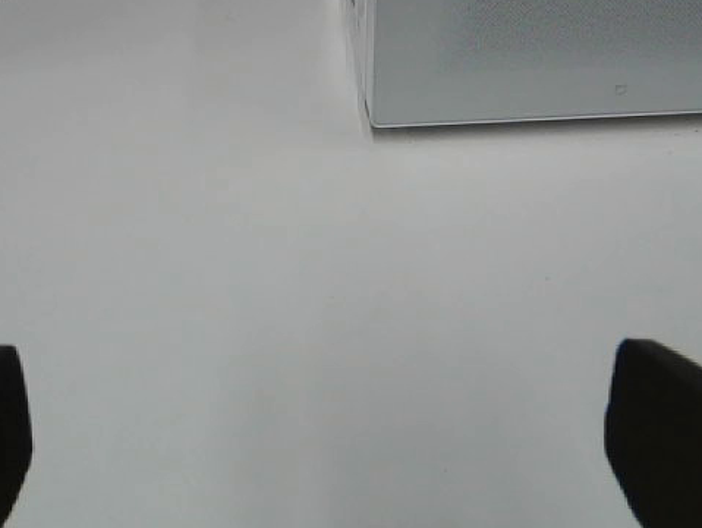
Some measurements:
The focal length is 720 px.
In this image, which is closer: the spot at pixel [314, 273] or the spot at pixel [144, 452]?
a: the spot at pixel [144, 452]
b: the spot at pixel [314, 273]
a

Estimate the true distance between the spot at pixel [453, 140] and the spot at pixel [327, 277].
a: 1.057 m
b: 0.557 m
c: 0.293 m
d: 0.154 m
d

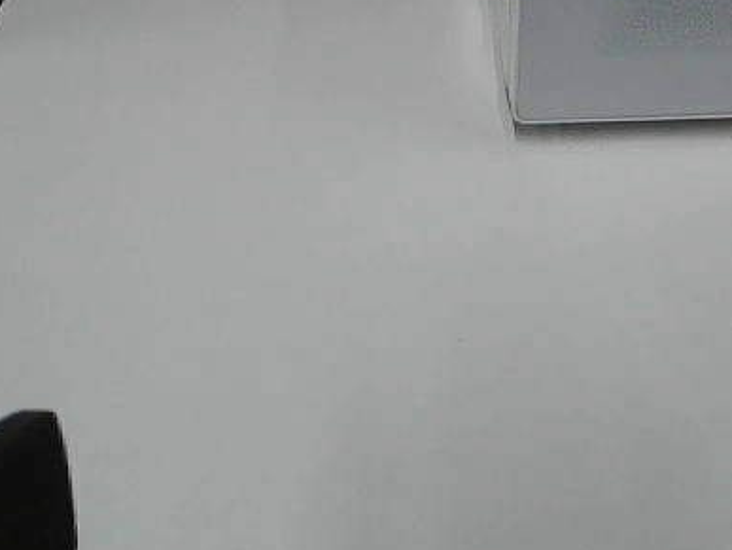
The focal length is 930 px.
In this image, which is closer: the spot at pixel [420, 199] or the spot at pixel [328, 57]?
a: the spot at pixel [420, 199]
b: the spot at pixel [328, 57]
a

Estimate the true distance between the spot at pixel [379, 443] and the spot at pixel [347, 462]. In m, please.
0.014 m

